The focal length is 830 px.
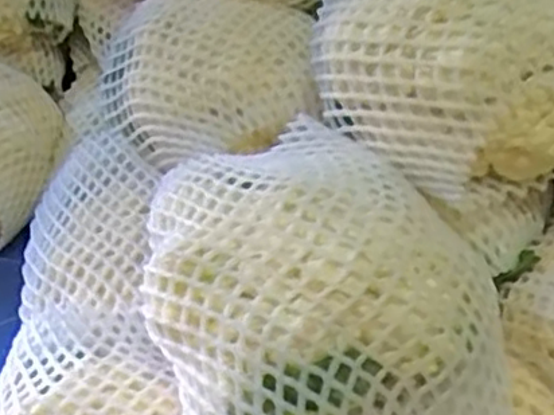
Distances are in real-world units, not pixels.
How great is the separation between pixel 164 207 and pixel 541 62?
0.257 meters

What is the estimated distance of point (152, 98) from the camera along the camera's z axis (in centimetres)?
67.9

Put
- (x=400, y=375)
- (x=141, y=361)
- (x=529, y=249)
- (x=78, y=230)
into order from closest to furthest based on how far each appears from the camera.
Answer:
1. (x=400, y=375)
2. (x=141, y=361)
3. (x=529, y=249)
4. (x=78, y=230)

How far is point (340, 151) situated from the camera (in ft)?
1.873

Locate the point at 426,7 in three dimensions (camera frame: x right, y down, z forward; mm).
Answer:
(97, -131, 551)

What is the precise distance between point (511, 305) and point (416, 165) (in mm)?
109

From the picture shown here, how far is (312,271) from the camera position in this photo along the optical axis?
0.464 m

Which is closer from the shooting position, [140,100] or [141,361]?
[141,361]

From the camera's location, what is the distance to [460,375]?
46.8 cm

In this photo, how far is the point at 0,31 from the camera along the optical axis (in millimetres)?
863

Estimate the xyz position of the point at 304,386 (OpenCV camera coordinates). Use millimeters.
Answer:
(14, 93, 437)

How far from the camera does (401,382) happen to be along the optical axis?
17.84 inches

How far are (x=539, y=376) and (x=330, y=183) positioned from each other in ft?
0.607

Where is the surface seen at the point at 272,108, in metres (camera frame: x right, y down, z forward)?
(-0.004, -0.080, 0.668)

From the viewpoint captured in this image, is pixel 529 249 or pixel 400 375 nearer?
pixel 400 375

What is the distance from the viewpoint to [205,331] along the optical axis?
45.6 cm

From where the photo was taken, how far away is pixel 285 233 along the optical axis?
1.577ft

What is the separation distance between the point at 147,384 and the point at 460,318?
0.190 m

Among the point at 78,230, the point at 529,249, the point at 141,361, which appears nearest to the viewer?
the point at 141,361

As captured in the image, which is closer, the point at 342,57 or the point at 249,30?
the point at 342,57

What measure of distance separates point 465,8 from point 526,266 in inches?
6.92

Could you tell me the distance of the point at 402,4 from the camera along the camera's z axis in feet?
1.835

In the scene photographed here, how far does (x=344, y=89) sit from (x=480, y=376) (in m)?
0.212
